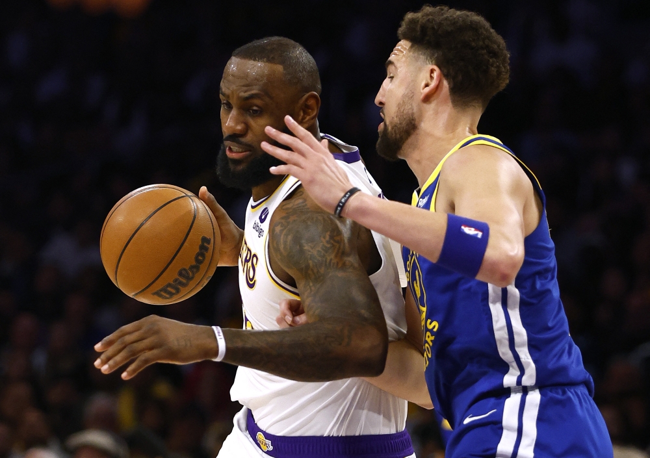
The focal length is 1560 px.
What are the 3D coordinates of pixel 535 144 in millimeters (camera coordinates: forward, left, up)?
(14172, -1915, 769)

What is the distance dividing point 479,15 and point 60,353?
8379mm

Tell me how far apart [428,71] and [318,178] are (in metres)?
1.08

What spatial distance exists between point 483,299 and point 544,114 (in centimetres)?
937

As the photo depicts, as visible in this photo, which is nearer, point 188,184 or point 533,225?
point 533,225

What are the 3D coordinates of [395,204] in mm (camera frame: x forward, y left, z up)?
(4699, -213, 73)

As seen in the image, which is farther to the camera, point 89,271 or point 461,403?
point 89,271

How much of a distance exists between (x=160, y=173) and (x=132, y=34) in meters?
3.59

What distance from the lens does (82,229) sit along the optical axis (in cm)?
1584

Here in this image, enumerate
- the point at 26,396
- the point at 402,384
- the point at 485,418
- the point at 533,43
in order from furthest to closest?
1. the point at 533,43
2. the point at 26,396
3. the point at 402,384
4. the point at 485,418

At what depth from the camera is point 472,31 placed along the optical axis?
5.84m

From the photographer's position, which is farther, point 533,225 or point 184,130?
point 184,130

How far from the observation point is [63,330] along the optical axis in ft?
45.4

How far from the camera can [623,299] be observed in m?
11.7

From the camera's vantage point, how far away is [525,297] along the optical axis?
506cm

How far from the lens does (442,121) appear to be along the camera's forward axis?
19.1ft

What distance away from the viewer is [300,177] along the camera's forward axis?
5.01 metres

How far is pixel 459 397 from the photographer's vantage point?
5.19 metres

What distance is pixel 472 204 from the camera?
4727 millimetres

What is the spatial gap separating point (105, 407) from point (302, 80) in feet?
20.4

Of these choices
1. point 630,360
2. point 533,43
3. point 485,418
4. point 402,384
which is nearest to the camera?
point 485,418

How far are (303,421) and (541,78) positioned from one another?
31.0ft

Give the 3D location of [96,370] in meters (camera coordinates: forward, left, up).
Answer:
(13.27, 1.95, -1.21)
